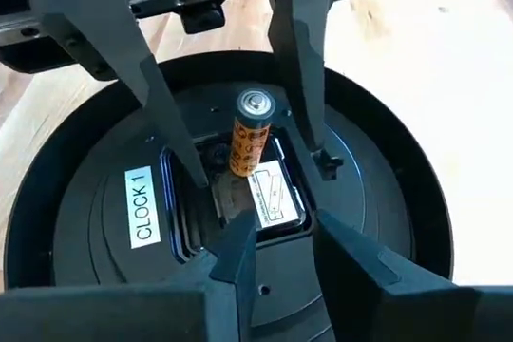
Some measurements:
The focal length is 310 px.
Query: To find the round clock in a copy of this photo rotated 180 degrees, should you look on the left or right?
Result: Right.
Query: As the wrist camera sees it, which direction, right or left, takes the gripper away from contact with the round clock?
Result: Right.
